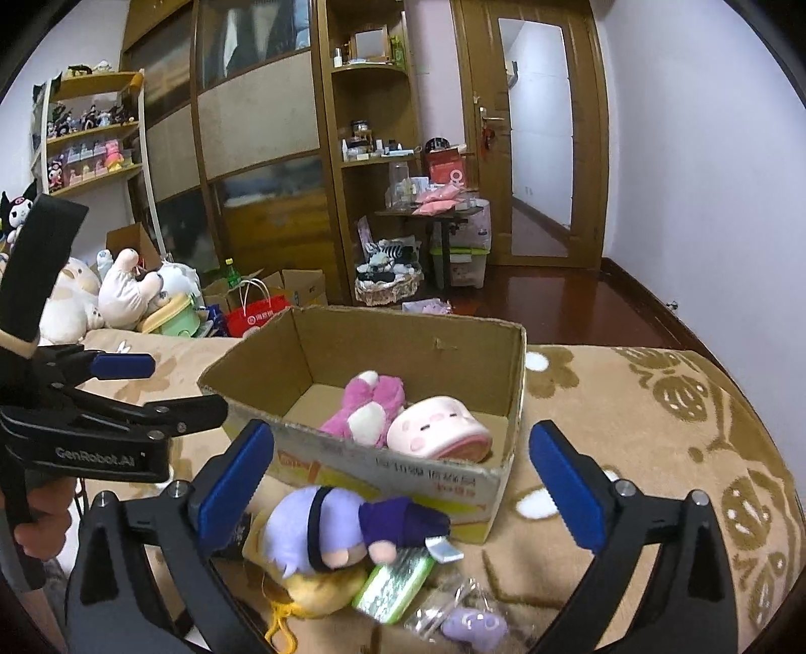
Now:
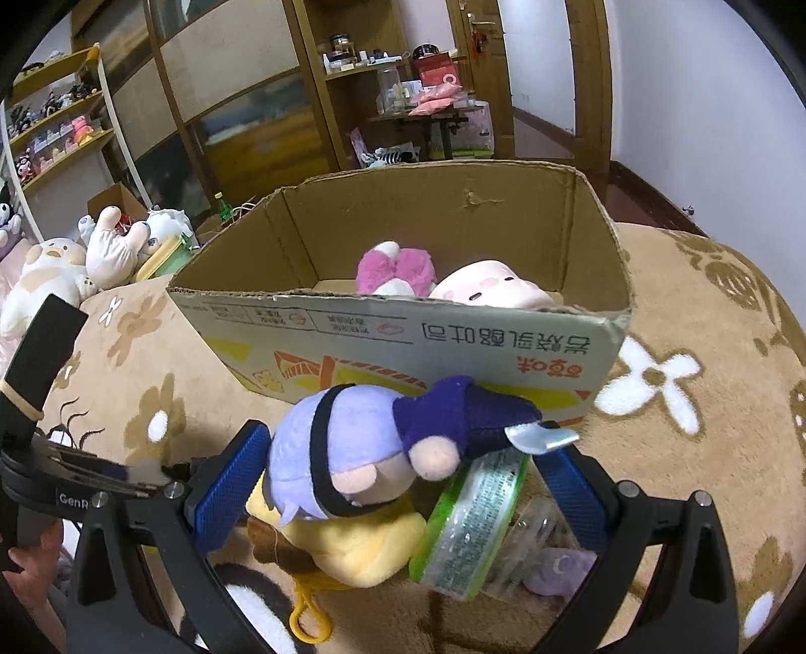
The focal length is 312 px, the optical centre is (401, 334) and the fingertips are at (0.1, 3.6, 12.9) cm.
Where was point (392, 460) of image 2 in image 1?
[357, 547]
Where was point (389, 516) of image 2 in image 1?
[347, 573]
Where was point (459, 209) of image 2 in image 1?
[428, 350]
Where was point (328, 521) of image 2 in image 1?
[312, 576]
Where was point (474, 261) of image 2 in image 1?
[432, 395]
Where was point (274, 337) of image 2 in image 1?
[281, 441]
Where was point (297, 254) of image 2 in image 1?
[299, 364]
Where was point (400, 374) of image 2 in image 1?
[363, 480]
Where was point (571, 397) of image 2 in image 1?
[473, 507]
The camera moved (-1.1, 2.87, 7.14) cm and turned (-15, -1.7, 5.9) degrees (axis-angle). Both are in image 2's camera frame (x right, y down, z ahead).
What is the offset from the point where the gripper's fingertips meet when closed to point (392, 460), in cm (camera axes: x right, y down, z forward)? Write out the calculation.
In image 1: (357, 547)
Lens distortion: too large to triangulate
Depth ≈ 9.7 cm
Right of the camera ≈ -0.3 cm
Down from the camera ≈ 4.2 cm
Offset = (right, down, depth) - fingertips = (-0.3, 4.2, 9.7) - (0.1, 3.6, 12.9) = (-0.4, 0.6, -3.2) cm
Would the fingertips close on that exact spot? maybe
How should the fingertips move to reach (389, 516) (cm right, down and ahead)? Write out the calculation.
In image 1: (347, 573)
Lens distortion: too large to triangulate
Depth ≈ 11.1 cm
Right of the camera ≈ -0.5 cm
Down from the camera ≈ 7.4 cm
Offset = (right, down, depth) - fingertips = (-0.5, 7.4, 11.1) - (0.1, 3.6, 12.9) = (-0.6, 3.8, -1.8) cm
Would the fingertips close on that exact spot? no
